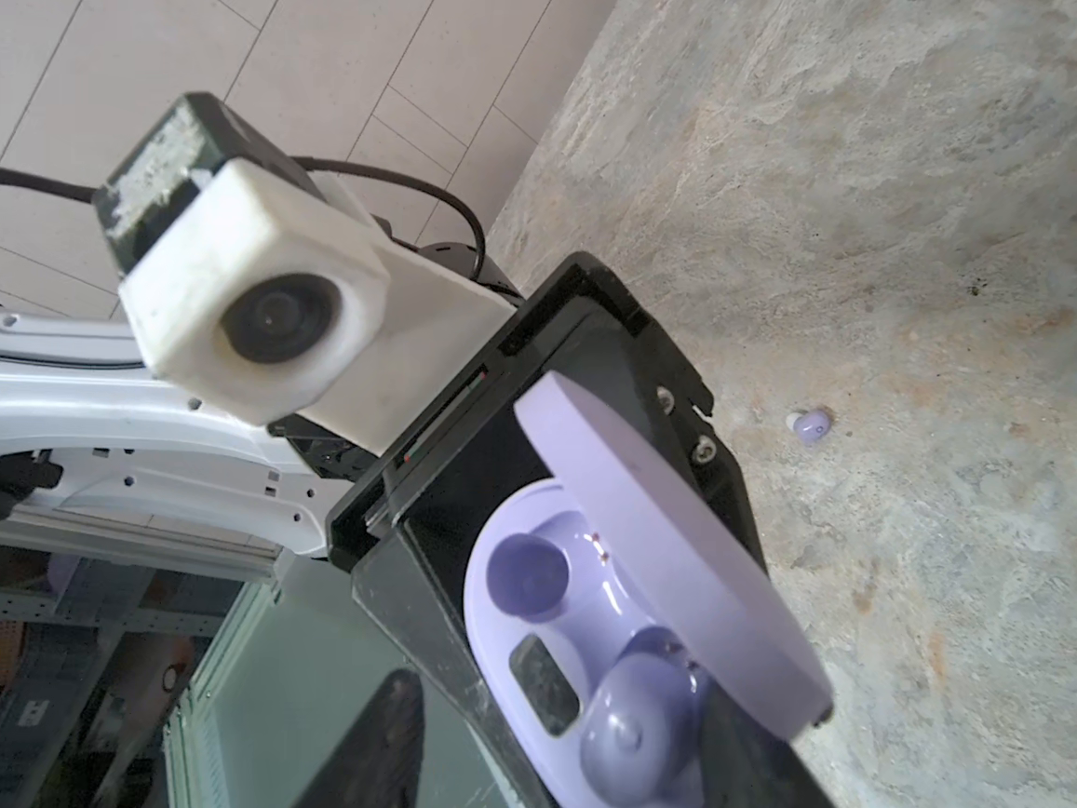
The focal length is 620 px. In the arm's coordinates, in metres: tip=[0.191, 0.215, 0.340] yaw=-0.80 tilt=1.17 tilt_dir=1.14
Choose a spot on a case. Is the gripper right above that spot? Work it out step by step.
Case: pixel (539, 619)
Spot straight below the gripper: (587, 713)
Offset right in the image ≈ -0.010 m
Offset up in the image ≈ 0.014 m
Image right, in the arm's axes = (cos(yaw), sin(yaw)) = (cos(-0.80), sin(-0.80)) = (0.697, -0.717)
Image up, in the arm's axes = (-sin(yaw), cos(yaw)) = (0.717, 0.697)
Move = offset right × image right + offset up × image up = -0.010 × (0.697, -0.717) + 0.014 × (0.717, 0.697) = (0.003, 0.017) m
Target = tip + move = (0.191, 0.215) + (0.003, 0.017) = (0.194, 0.232) m
Length of the move = √(0.003² + 0.017²) = 0.017 m
Lined up (within 0.02 m)? 0.017 < 0.02, so yes
